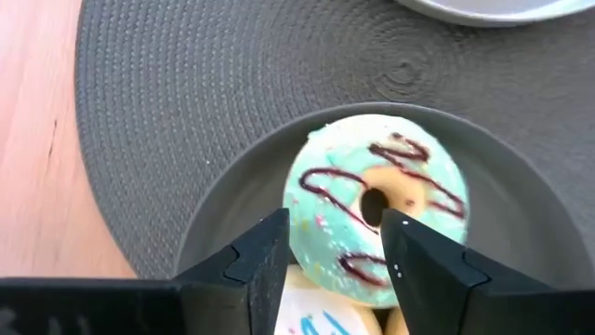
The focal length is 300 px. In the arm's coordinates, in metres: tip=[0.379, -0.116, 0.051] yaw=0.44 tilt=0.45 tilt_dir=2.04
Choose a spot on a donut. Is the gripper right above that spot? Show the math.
Donut: pixel (373, 166)
Where the gripper would land: (325, 220)
Error right in the image ≈ 0.021 m
Error up in the image ≈ 0.023 m
Image right, in the arm's axes = (cos(yaw), sin(yaw)) = (cos(0.44), sin(0.44)) = (0.905, 0.426)
Image up, in the arm's axes = (-sin(yaw), cos(yaw)) = (-0.426, 0.905)
Move = error right × image right + error up × image up = 0.021 × (0.905, 0.426) + 0.023 × (-0.426, 0.905) = (0.009, 0.030) m
Target = tip + move = (0.379, -0.116) + (0.009, 0.030) = (0.388, -0.086) m
Length of the move = √(0.009² + 0.030²) = 0.031 m
Lined up (within 0.02 m)? 0.031 ≥ 0.02, so no
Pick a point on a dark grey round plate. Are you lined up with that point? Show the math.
Dark grey round plate: pixel (523, 232)
Where the gripper would land: (325, 220)
Error right in the image ≈ 0.107 m
Error up in the image ≈ -0.008 m
Image right, in the arm's axes = (cos(yaw), sin(yaw)) = (cos(0.44), sin(0.44)) = (0.905, 0.426)
Image up, in the arm's axes = (-sin(yaw), cos(yaw)) = (-0.426, 0.905)
Move = error right × image right + error up × image up = 0.107 × (0.905, 0.426) + (-0.008) × (-0.426, 0.905) = (0.100, 0.038) m
Target = tip + move = (0.379, -0.116) + (0.100, 0.038) = (0.479, -0.078) m
Length of the move = √(0.100² + 0.038²) = 0.107 m
Lined up (within 0.02 m)? 0.107 ≥ 0.02, so no
